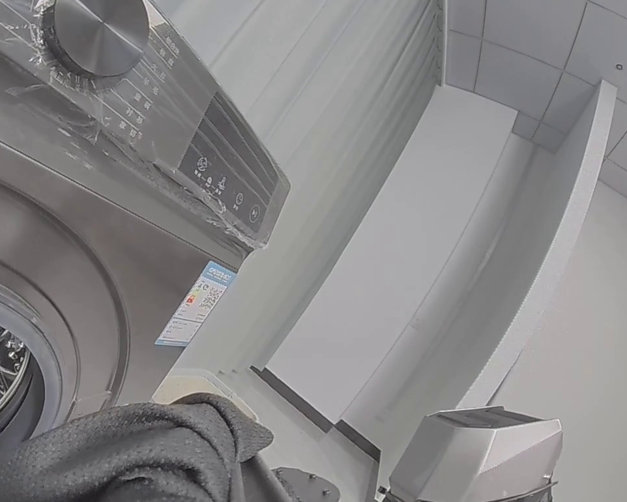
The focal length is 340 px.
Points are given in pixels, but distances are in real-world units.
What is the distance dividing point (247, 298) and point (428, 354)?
1529 millimetres

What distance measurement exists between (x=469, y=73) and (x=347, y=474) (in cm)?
310.2

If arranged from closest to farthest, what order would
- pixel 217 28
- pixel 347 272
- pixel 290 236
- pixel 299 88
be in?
pixel 217 28 < pixel 299 88 < pixel 290 236 < pixel 347 272

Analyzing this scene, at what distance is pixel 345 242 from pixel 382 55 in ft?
4.231

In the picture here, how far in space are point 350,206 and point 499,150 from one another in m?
1.464

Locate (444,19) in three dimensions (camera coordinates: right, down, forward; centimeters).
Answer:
(104.0, -164.0, 221.9)

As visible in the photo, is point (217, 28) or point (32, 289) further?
point (217, 28)

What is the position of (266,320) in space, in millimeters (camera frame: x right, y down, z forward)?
(-284, 433, 2084)

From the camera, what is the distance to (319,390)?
242.5 centimetres

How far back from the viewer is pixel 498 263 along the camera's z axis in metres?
2.560

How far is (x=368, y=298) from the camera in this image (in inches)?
99.40

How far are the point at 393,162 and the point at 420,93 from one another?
579mm

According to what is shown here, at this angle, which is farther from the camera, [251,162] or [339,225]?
[339,225]

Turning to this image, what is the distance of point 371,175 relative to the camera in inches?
92.32

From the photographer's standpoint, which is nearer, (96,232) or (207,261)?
(96,232)

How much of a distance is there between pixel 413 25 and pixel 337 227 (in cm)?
135.5

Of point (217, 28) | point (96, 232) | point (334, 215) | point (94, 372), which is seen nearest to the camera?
point (96, 232)

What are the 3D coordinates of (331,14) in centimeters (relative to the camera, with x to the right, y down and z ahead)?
(11.8, -89.7, 117.8)

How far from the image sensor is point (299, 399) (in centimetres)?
242.2

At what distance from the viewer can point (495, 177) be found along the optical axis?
2.699 metres

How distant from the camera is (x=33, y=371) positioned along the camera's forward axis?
0.251 metres

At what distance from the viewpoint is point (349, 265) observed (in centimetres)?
258.1

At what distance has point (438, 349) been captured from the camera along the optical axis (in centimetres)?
249.0
